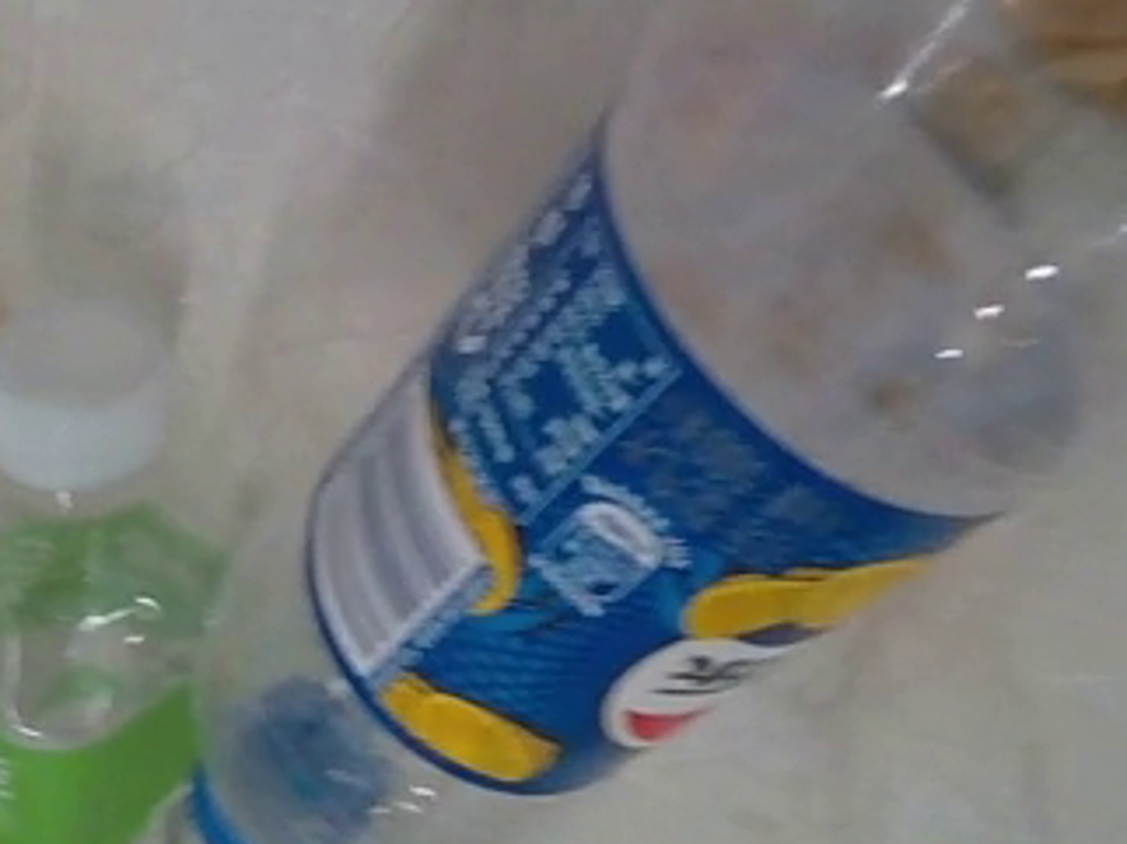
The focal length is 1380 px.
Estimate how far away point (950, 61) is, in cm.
10.2
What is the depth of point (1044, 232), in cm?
10.3
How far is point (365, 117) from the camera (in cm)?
21.6
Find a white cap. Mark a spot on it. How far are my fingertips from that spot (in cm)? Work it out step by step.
Where the fingertips would meet: at (575, 768), depth ~ 9.3 cm
White cap: at (75, 376), depth ~ 23.2 cm
Ahead = object depth - fingertip depth = 23.2 - 9.3 = 13.9 cm
Right of the fingertips ~ -8.2 cm
Down from the fingertips ~ -1.4 cm
Straight-line distance = sqrt(ahead**2 + right**2 + down**2) = sqrt(13.9**2 + (-8.2)**2 + (-1.4)**2) = 16.2 cm
